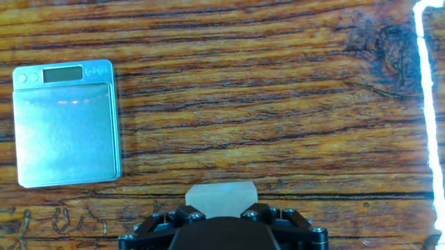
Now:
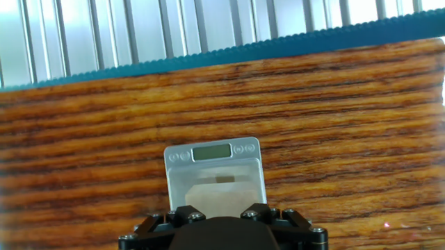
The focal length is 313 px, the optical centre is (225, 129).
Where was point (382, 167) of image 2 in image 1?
[242, 99]
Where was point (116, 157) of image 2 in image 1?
out of view
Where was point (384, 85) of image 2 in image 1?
[247, 14]
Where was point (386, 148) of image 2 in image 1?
[247, 78]
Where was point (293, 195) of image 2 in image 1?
[150, 124]
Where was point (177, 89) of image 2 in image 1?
[35, 12]
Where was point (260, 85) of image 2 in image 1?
[120, 10]
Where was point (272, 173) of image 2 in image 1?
[129, 101]
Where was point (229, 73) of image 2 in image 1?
out of view
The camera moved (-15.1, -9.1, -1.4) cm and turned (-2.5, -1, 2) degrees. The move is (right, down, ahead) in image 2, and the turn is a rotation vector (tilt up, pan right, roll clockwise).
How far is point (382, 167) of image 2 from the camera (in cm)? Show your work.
Same point in image 1: (242, 99)
Lens distortion: small
Corrected for the turn = (242, 99) rotated by (2.5, 1, -2) degrees = (246, 84)
Parallax in x = 246 - 382 = -136 px
Pixels from centre = 246 - 225 = 21 px
Depth = (focal length * move right - pixels from centre * move ahead) / parallax = (313 * (-15.1) - 21 * (-1.4)) / (-136) = (-4726.3 - (-29.4)) / (-136) = -4696.9 / (-136) = 34.5 cm
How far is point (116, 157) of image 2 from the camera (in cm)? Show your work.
Same point in image 1: out of view, so can't triangulate
Depth ≈ 35.7 cm
